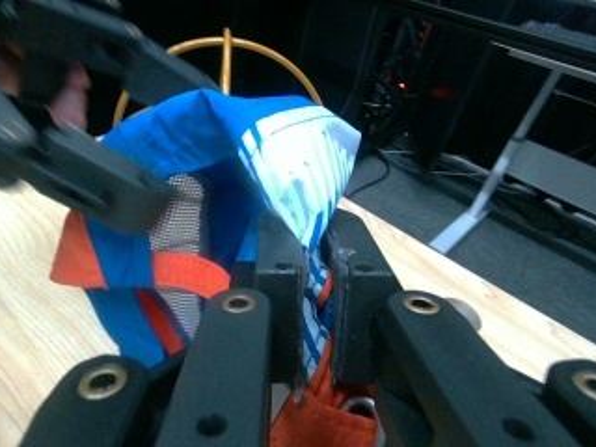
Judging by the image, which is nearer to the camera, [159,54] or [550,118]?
[159,54]

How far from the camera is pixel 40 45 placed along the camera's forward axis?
0.14 meters

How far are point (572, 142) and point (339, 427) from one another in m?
1.83

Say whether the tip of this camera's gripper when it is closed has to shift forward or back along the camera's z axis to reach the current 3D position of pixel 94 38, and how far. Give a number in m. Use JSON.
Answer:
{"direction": "forward", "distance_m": 0.039}

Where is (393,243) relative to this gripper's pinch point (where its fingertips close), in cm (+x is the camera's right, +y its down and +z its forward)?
(12.5, 1.9, 43.3)

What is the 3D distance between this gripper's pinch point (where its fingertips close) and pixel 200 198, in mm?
31

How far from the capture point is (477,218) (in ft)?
5.74

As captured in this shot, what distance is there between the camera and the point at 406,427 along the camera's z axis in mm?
65

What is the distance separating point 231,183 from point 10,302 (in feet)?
1.15

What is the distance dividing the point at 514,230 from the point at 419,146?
0.54m

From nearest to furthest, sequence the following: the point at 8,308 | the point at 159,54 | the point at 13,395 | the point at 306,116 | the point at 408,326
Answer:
the point at 408,326, the point at 306,116, the point at 159,54, the point at 13,395, the point at 8,308

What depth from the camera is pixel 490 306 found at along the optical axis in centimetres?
48.8

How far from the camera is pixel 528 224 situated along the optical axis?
72.51 inches

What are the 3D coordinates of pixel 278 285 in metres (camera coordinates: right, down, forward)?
(-0.004, 0.012, 0.075)

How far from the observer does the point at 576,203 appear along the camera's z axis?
153.2 cm

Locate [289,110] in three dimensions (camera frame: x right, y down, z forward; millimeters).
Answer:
(-2, -28, 101)

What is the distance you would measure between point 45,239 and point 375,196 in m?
1.50

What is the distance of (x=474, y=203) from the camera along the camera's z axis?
68.69 inches

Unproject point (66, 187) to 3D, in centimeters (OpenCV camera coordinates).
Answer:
(-6.1, -1.0, 10.2)

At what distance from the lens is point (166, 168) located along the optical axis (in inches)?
4.51

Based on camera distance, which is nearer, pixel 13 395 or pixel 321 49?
pixel 13 395

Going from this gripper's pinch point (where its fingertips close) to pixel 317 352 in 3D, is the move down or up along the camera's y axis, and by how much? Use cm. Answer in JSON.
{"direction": "down", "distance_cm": 2.1}

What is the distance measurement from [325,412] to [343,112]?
1.60 meters

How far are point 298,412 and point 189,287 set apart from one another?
0.04 m

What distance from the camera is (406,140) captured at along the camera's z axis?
7.054ft

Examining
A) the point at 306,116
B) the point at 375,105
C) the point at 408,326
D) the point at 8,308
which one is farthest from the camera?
the point at 375,105
